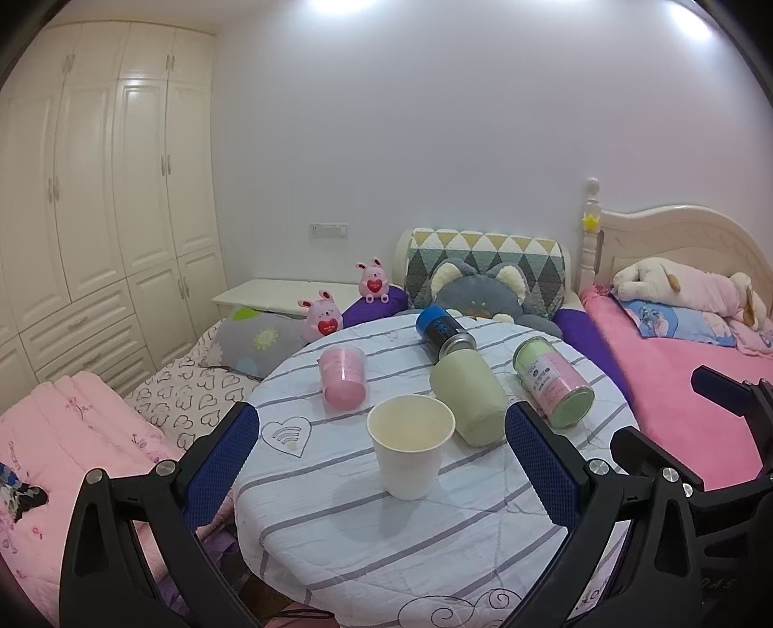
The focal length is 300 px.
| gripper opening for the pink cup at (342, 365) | 0.055m |
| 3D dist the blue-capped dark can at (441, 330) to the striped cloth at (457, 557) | 0.326m |
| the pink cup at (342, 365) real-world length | 0.084m |
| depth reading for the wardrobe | 1.314m |
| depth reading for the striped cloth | 0.181m |
